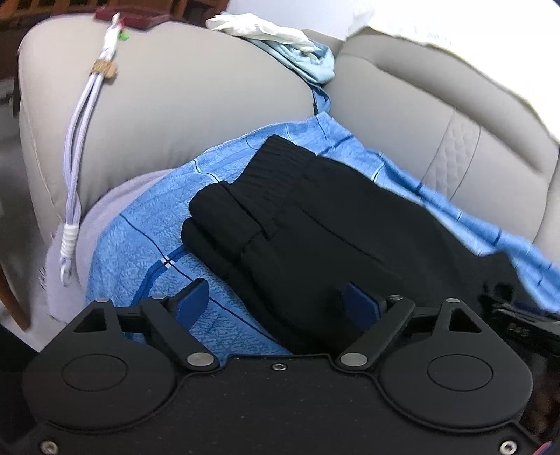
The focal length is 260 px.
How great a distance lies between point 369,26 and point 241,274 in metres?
0.778

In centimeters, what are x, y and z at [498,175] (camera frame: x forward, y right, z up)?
(48.2, 54.1, 11.4)

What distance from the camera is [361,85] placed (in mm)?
598

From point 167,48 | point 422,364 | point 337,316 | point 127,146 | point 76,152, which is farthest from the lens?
point 167,48

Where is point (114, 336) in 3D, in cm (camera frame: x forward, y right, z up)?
(6.1, -5.1, -3.5)

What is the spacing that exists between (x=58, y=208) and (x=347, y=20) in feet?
3.338

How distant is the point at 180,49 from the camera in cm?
27.6

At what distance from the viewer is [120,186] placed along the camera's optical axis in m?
0.215

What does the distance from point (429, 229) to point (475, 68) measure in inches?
25.04

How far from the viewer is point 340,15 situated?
75.0 cm

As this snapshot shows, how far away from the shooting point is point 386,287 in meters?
0.155

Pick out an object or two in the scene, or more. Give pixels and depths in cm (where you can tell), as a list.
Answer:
- blue checked sheet [140,238]: 16.3 cm
- black pants [315,228]
- grey sofa armrest [175,91]: 25.9 cm
- lilac cable [81,147]

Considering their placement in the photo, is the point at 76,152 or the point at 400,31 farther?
the point at 400,31

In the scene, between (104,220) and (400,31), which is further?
(400,31)

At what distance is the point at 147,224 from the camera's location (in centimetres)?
17.4

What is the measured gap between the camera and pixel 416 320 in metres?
0.083

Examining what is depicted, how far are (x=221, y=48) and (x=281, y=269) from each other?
14.73 inches

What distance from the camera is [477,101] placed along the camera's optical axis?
49.1 centimetres
